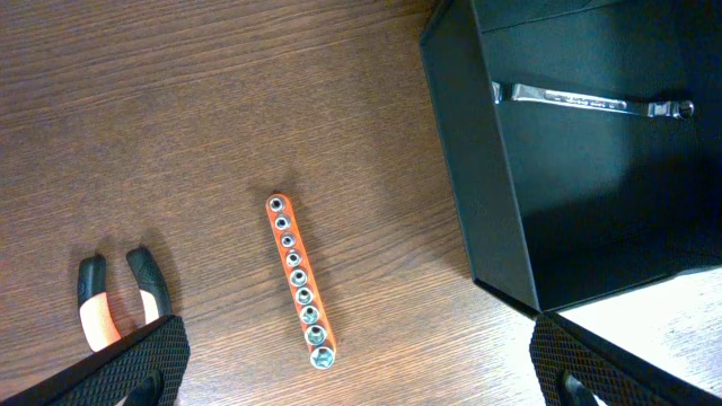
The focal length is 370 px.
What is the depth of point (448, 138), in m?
0.255
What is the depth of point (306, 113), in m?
0.258
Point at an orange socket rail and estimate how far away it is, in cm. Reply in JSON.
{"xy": [319, 337], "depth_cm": 24.1}
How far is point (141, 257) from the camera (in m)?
0.239
